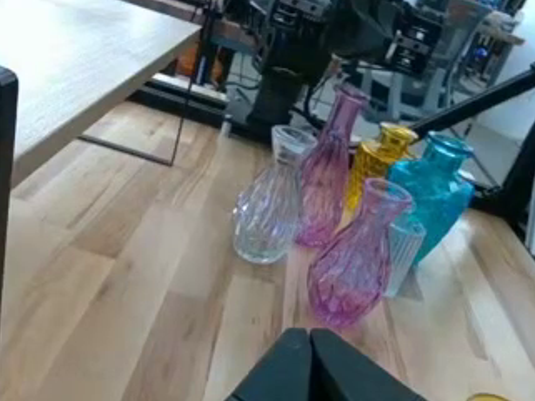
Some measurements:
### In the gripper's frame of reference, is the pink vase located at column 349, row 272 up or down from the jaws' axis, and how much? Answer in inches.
down: 3.5

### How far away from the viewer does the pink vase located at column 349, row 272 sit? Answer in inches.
15.7

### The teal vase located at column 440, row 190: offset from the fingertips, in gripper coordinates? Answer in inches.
right: 6.0, then down: 2.2, then forward: 15.7

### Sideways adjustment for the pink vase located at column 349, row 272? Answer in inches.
right: 2.0

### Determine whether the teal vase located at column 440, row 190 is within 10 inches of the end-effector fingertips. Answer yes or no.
No

